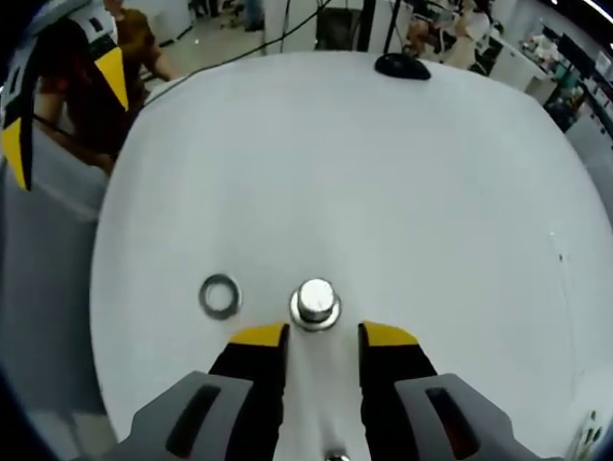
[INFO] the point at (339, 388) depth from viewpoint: 5.4 in
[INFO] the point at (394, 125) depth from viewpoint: 9.8 in
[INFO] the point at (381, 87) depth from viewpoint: 11.3 in
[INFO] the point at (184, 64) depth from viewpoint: 80.1 in
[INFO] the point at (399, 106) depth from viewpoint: 10.5 in
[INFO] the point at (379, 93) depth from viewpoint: 11.0 in
